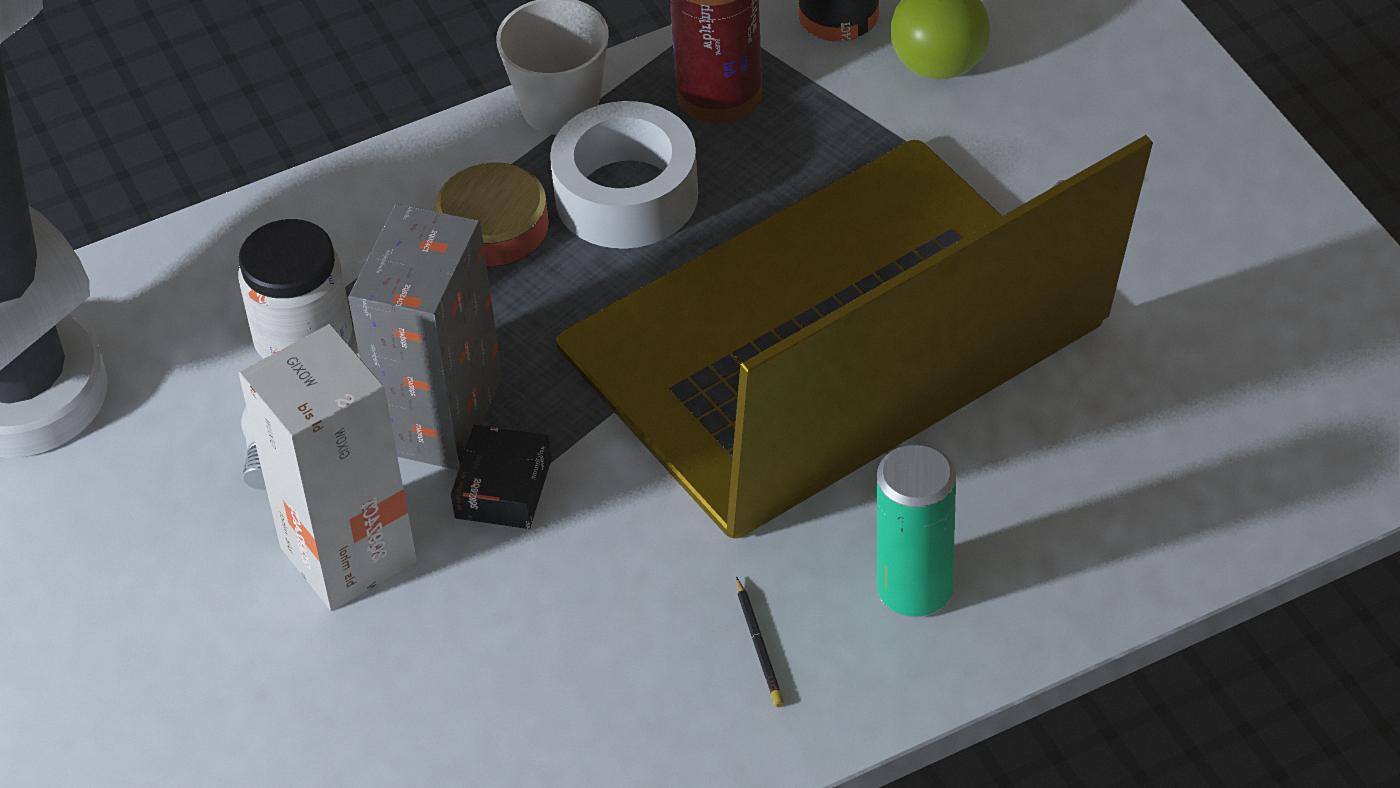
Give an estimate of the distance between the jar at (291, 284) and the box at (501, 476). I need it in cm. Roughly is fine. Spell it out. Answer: Twenty-one centimetres.
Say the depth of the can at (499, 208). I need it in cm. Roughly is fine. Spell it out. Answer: Two hundred forty-four centimetres.
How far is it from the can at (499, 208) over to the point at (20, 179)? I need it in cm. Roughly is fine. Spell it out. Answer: Forty centimetres.
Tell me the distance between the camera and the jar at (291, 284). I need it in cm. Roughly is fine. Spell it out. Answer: Two hundred thirty-two centimetres.
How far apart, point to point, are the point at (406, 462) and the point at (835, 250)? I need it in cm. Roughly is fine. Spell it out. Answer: Thirty-seven centimetres.
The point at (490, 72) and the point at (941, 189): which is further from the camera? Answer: The point at (490, 72).
